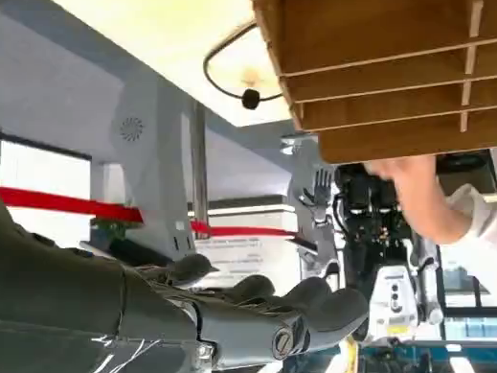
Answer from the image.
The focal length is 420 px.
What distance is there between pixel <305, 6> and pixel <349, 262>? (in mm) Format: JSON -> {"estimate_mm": 1985}
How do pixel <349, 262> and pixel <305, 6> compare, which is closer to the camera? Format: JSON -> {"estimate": "pixel <305, 6>"}
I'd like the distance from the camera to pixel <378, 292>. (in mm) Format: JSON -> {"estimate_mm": 1975}
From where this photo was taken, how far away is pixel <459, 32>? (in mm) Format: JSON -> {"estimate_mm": 205}
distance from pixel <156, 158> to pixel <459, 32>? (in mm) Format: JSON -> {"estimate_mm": 1302}
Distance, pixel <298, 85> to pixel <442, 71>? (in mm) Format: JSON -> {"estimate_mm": 82}
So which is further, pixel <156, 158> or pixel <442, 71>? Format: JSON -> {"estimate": "pixel <156, 158>"}
